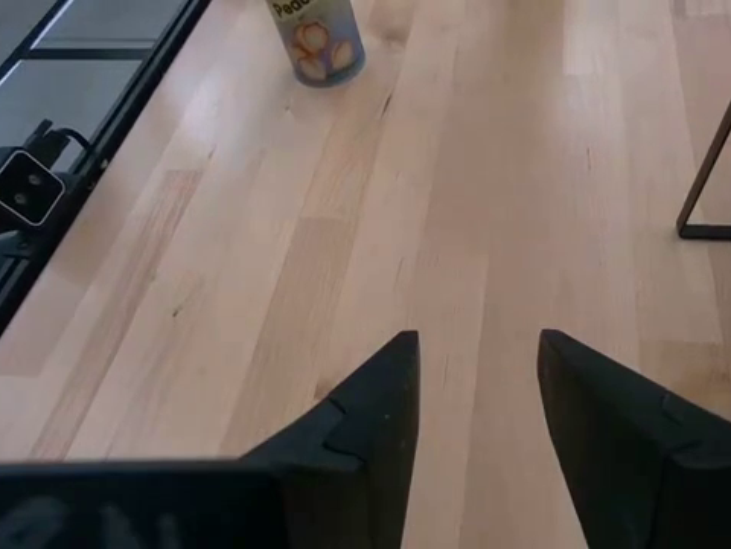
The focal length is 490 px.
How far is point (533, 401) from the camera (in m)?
0.282
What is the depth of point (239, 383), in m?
0.306
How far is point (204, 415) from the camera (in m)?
0.299
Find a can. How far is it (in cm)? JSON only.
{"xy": [334, 43], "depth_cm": 40.7}
